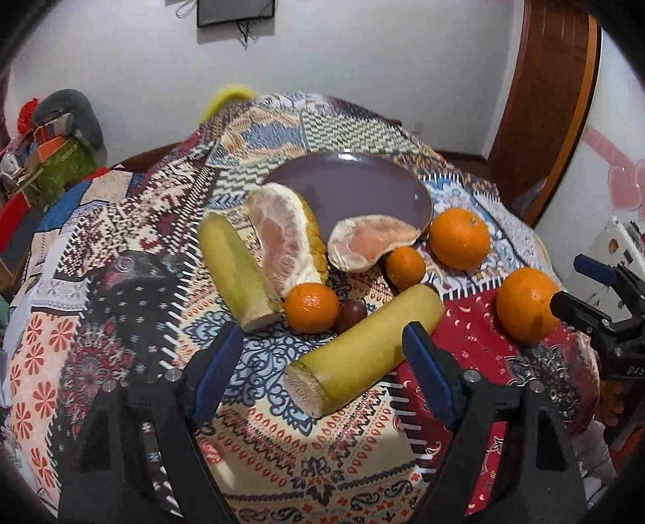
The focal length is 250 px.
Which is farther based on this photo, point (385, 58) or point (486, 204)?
point (385, 58)

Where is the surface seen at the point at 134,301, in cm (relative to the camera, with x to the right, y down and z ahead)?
(-14.7, 3.2, 15.0)

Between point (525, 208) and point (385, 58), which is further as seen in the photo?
point (525, 208)

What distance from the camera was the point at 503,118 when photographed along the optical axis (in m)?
1.439

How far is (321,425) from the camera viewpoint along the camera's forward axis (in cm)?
11.2

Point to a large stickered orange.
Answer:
(524, 302)

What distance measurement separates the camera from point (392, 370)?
141 millimetres

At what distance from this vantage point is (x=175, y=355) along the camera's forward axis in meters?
0.132

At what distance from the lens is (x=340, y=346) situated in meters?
0.128

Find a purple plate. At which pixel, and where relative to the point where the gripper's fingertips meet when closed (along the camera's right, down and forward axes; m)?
(346, 189), offset (0.028, -0.119, 0.155)

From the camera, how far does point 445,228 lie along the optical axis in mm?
199

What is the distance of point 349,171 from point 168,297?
0.838ft

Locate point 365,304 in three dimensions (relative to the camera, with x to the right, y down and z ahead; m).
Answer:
(0.032, 0.033, 0.183)

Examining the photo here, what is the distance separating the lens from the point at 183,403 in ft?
0.195

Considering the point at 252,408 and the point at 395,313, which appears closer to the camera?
the point at 252,408

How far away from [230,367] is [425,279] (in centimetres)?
17.0

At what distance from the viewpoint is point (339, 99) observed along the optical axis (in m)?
0.591

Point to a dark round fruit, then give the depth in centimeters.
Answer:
[350, 315], 16.2 centimeters

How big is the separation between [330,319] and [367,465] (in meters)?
0.093

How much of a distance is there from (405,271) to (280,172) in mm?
198
